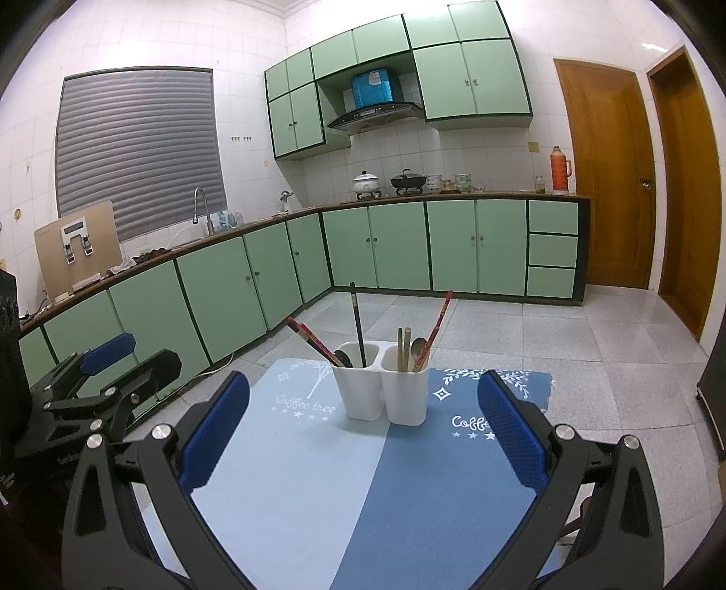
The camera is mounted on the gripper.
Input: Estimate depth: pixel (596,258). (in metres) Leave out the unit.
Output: 1.80
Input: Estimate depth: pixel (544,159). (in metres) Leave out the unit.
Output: 1.73
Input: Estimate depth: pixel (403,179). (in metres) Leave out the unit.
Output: 2.07
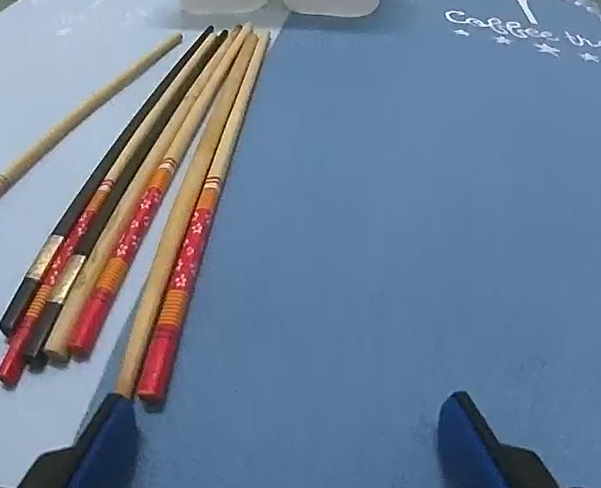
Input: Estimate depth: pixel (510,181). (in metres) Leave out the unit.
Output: 0.18
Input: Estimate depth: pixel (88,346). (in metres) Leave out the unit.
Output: 0.14
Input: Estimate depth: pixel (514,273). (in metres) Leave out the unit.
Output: 0.15
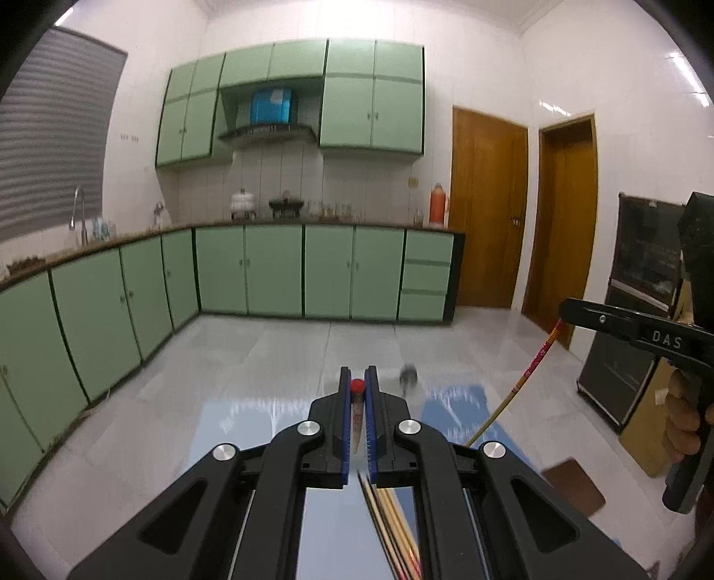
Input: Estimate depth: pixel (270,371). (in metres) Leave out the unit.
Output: 1.47
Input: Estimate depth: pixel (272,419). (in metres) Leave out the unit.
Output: 0.45
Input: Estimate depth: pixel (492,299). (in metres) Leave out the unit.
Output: 2.69
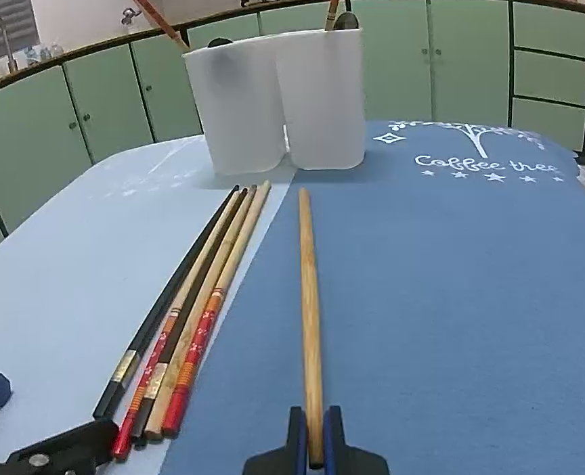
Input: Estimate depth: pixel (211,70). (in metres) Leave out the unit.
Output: 0.33
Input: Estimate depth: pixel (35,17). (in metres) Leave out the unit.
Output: 1.73
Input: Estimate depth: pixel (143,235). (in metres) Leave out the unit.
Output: 0.31
